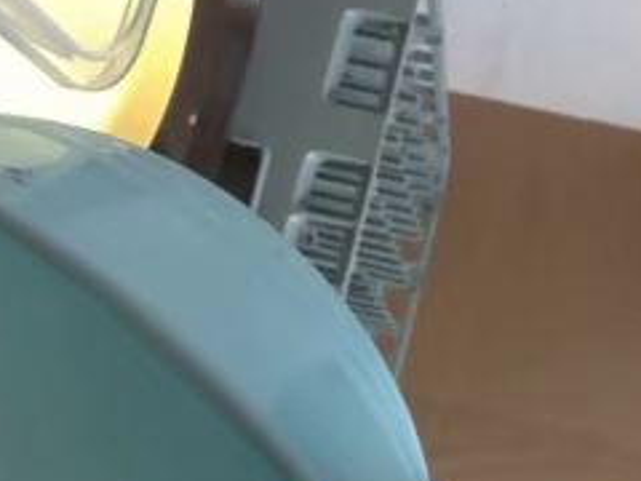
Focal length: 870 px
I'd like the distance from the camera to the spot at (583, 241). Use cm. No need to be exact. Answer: Roughly 112 cm.
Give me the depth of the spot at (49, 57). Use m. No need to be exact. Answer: Roughly 0.16 m.
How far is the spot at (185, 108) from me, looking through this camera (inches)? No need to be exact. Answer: Roughly 19 in.
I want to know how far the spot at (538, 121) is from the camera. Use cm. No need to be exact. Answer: Roughly 116 cm.
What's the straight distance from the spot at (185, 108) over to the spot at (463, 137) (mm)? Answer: Roughly 731 mm.
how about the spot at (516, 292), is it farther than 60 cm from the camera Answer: Yes.
